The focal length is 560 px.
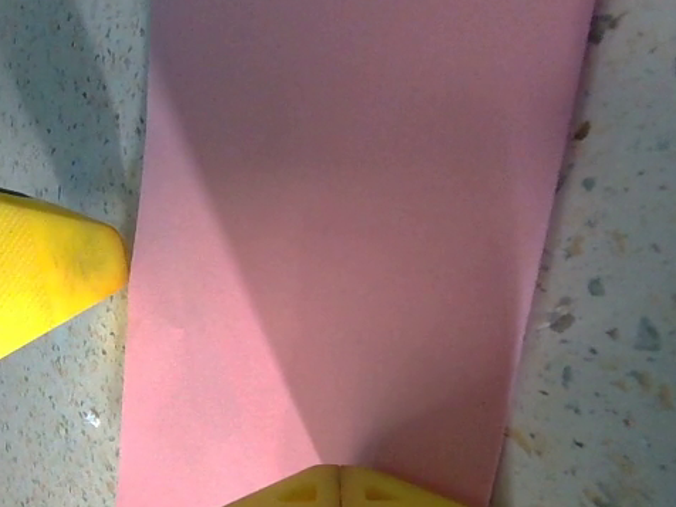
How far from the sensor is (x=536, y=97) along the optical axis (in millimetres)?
71

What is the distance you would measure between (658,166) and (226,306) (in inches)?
3.27

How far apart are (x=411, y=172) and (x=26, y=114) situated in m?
0.17

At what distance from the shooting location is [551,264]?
0.07 meters

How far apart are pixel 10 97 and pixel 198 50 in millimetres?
132

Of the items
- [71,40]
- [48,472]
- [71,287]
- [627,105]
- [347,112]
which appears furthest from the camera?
[48,472]

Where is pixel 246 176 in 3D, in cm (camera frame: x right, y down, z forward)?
(-1.8, -1.5, 11.1)

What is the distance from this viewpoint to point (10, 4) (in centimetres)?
20.9

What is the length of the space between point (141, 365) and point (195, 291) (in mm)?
33

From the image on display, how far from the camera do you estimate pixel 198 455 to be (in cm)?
12.6

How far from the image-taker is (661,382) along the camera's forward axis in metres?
0.06

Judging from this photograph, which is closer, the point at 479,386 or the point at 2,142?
the point at 479,386

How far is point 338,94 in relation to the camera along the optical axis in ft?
0.31

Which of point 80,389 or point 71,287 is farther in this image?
point 80,389

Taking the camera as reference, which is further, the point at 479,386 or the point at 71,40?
the point at 71,40

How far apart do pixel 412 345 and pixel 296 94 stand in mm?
49

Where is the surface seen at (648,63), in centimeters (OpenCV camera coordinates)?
(3.4, -2.1, 6.2)

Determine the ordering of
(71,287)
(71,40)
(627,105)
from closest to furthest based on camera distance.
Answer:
(627,105) < (71,287) < (71,40)

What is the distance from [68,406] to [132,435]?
2.09 inches

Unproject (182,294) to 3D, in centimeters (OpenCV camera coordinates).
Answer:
(-3.6, 1.0, 12.8)

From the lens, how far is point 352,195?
0.301ft

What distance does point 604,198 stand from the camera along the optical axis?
66 millimetres

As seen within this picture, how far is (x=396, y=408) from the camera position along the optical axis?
0.09 meters
